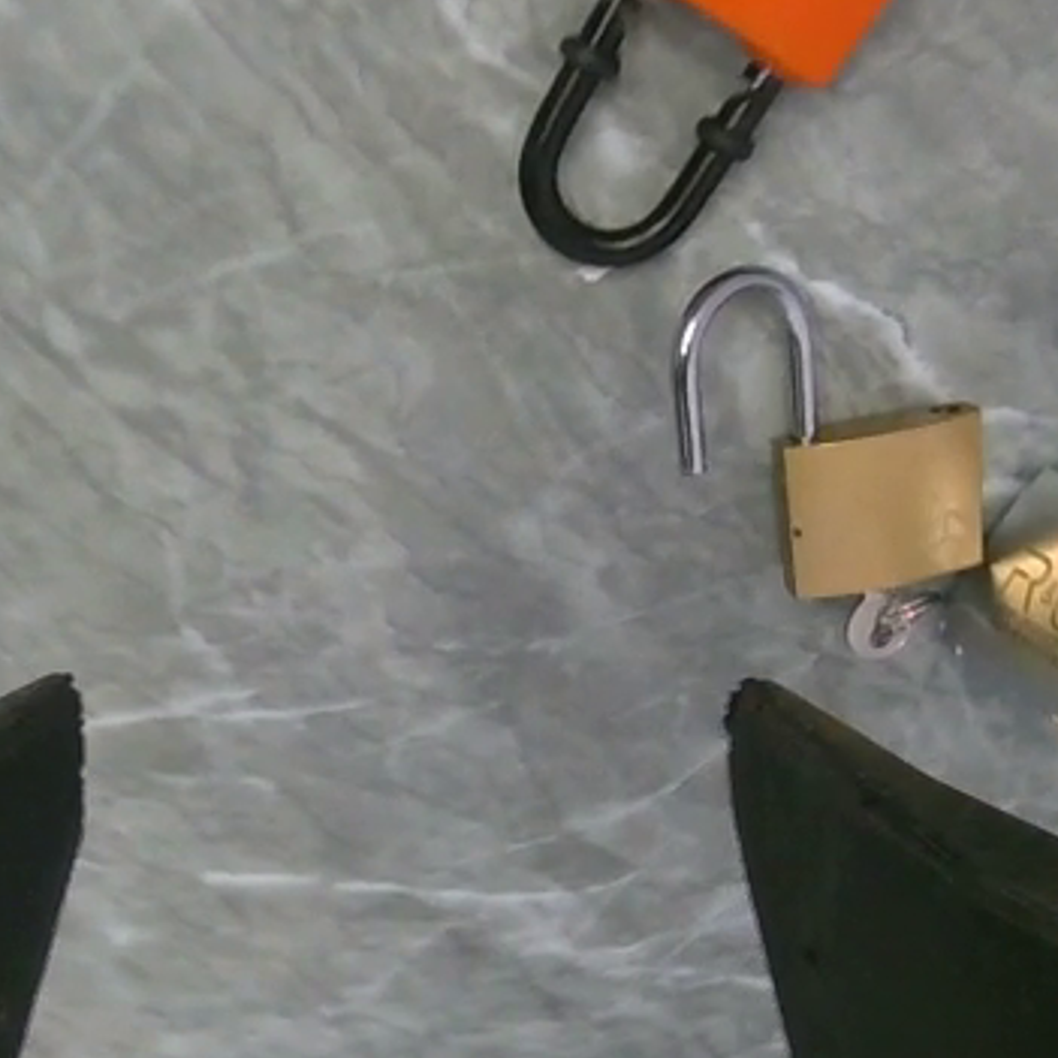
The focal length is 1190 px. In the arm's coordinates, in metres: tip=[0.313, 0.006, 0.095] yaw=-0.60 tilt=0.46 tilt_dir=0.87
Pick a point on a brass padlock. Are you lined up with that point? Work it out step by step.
Brass padlock: pixel (881, 492)
Where the gripper would land: (400, 483)
Offset right in the image: about 0.088 m
Offset up in the image: about 0.001 m
Image right, in the arm's axes = (cos(yaw), sin(yaw)) = (cos(-0.60), sin(-0.60)) = (0.825, -0.565)
Image up, in the arm's axes = (-sin(yaw), cos(yaw)) = (0.565, 0.825)
Move = offset right * image right + offset up * image up = 0.088 * (0.825, -0.565) + 0.001 * (0.565, 0.825) = (0.073, -0.049) m
New position = tip + move = (0.313, 0.006) + (0.073, -0.049) = (0.386, -0.043) m
Length of the move = sqrt(0.073^2 + (-0.049)^2) = 0.088 m
Lined up (within 0.02 m)? 0.088 >= 0.02, so no
